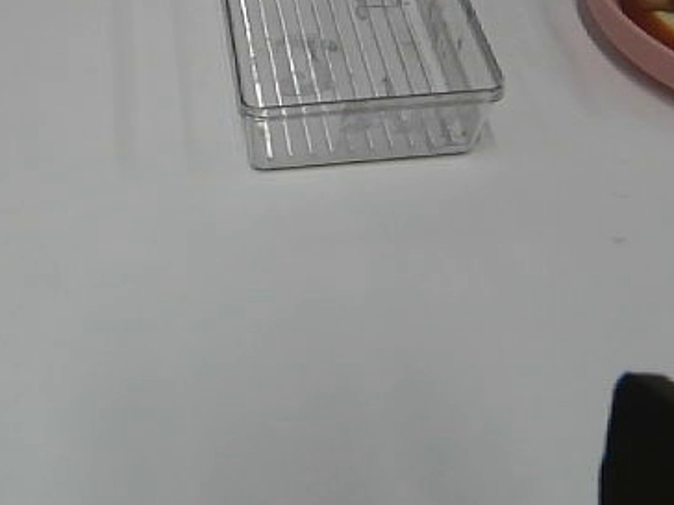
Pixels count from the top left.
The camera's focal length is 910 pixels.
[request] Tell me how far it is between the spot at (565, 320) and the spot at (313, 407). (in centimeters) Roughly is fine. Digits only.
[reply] 13
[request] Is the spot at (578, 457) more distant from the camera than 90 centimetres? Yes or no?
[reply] No.
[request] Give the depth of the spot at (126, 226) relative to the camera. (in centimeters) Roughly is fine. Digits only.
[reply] 45
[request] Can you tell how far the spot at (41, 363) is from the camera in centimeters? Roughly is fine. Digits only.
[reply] 40
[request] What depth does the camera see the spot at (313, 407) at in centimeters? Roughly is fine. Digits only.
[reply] 40
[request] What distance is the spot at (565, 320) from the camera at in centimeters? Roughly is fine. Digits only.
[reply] 43
